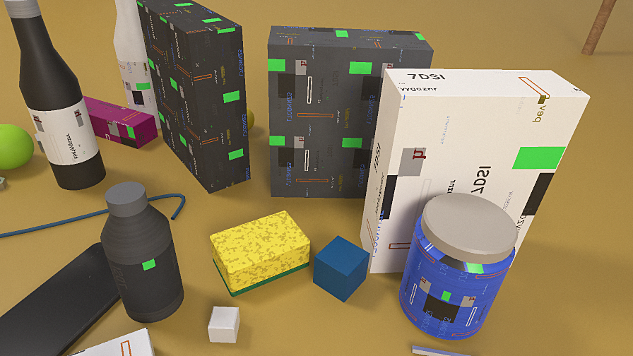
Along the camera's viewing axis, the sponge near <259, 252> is 41.1 cm out.
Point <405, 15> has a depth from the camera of 138.2 cm.
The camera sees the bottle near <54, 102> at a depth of 47.0 cm.
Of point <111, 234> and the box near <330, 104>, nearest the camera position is point <111, 234>.
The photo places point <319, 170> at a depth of 52.3 cm.
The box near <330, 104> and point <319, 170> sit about 9.2 cm from each other.
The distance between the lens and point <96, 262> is 43.0 cm.
